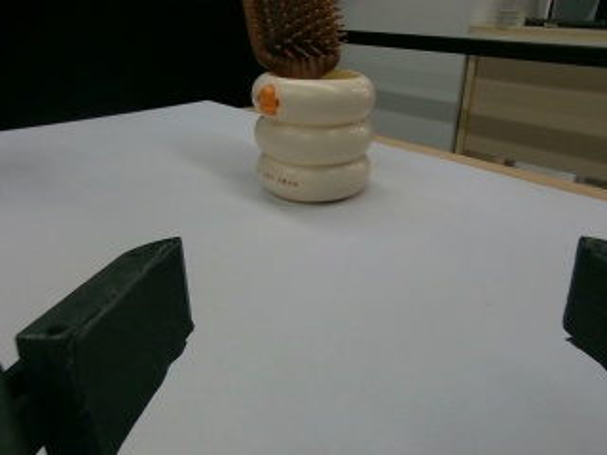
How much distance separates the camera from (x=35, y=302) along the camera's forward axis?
23.8 cm

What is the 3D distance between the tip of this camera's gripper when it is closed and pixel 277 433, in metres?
0.093

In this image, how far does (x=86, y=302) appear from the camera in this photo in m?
0.066

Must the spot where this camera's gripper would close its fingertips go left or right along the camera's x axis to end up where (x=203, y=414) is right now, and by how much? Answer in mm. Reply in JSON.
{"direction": "left", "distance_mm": 59}

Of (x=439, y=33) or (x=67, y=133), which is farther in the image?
(x=439, y=33)

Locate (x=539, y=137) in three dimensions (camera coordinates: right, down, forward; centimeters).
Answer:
(78.9, -30.2, 130.8)

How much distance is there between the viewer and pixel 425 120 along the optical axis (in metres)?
1.548

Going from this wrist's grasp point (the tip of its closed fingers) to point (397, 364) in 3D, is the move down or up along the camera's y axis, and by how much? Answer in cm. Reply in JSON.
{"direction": "down", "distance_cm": 5.8}

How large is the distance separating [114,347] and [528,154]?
1544 millimetres

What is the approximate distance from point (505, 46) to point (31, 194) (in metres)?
1.073

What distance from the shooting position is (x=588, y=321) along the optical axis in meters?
0.084

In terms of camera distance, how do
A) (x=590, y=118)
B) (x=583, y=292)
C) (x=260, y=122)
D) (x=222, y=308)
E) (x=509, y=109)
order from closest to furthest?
(x=583, y=292), (x=222, y=308), (x=260, y=122), (x=590, y=118), (x=509, y=109)

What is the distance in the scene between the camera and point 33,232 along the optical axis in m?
0.311

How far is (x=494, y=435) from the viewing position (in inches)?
6.09

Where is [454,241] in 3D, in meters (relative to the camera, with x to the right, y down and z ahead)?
(0.110, 0.010, 0.291)

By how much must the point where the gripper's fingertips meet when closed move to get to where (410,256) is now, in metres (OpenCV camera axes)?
(0.054, 0.014, 0.163)

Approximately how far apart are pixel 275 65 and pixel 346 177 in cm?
10.8

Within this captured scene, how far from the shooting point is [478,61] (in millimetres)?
1356

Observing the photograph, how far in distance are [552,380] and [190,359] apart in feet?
0.546

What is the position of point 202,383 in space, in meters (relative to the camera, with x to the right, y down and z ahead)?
(-0.044, 0.068, 0.184)

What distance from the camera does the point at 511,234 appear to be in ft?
0.987

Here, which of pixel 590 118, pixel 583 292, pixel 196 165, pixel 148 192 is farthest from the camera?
pixel 590 118

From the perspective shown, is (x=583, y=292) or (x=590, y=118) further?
(x=590, y=118)

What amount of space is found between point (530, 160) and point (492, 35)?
1.426ft

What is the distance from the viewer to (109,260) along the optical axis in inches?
10.83

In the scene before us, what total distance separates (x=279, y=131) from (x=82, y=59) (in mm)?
727

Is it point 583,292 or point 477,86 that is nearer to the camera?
point 583,292
